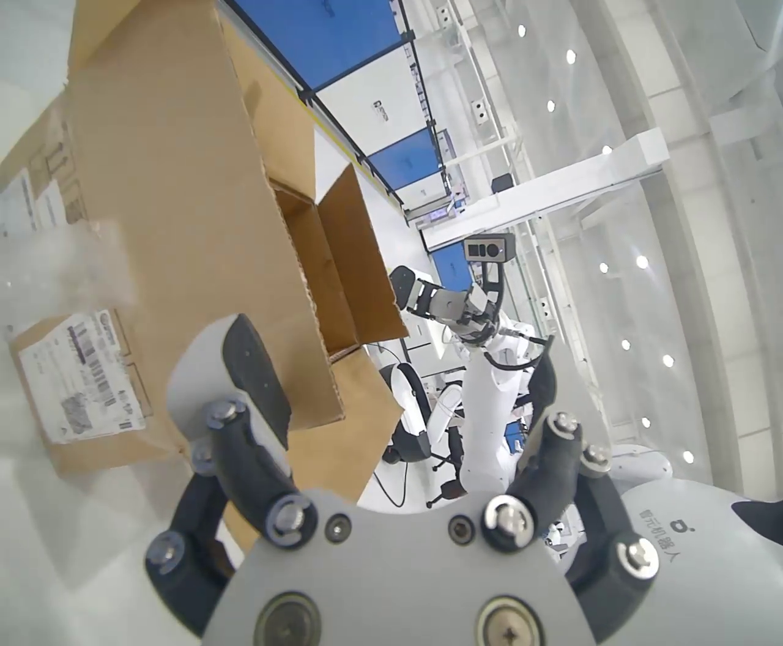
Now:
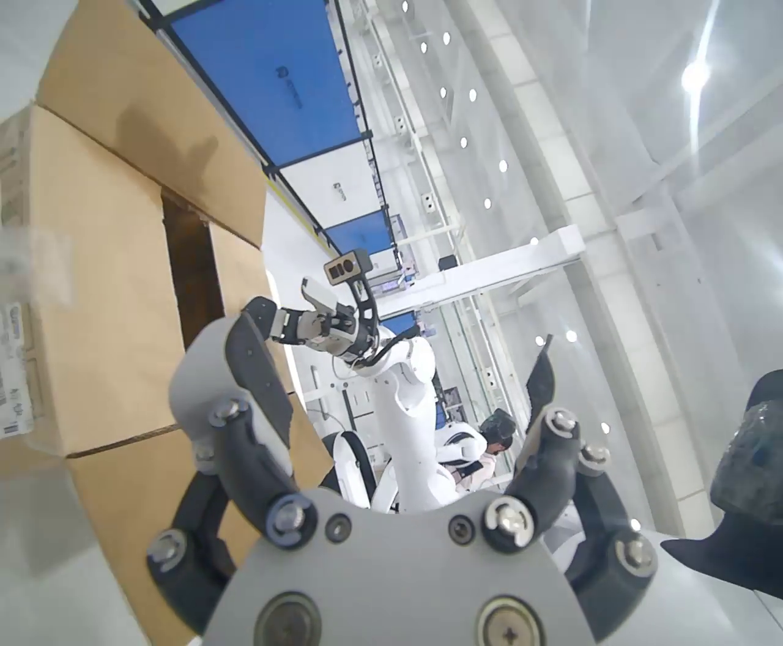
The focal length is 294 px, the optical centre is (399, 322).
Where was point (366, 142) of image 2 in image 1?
[406, 45]
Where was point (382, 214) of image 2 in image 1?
[428, 132]
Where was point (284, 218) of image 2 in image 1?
[328, 151]
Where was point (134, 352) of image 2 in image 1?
hidden
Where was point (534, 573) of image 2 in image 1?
on the gripper
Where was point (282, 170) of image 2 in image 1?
[319, 93]
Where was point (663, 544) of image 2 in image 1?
[733, 506]
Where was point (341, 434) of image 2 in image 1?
[397, 366]
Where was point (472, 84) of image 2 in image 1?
out of view
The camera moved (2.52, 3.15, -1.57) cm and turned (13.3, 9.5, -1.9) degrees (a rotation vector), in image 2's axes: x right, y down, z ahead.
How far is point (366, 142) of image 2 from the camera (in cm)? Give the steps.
Same point in image 1: (406, 45)
Lens distortion: too large to triangulate
Depth by eye ≈ 300.3 cm
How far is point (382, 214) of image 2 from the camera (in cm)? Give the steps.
Same point in image 1: (428, 132)
Lens distortion: small
With the camera's turn undone = (428, 132) rotated by (-13.3, -9.5, 1.9) degrees = (383, 218)
Disparity in y = 218 - 214 = 4 px, too small to triangulate
Depth by eye ≈ 442.1 cm
